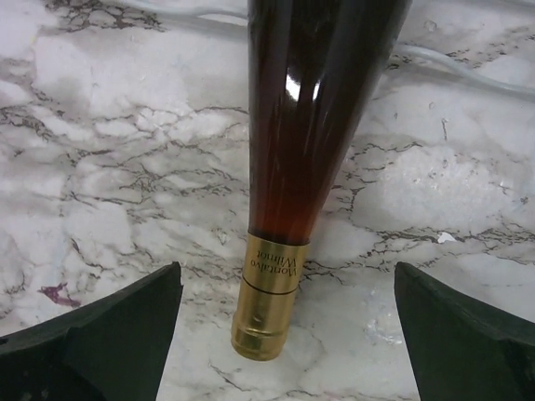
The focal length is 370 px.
### Is the width of the gold foil small enough for fingers that open to 4 centimetres?
1: No
2: Yes
2

### Considering only the image's vertical axis, to reach the gold foil, which way does the bottle need to move?
1: down
2: up
1

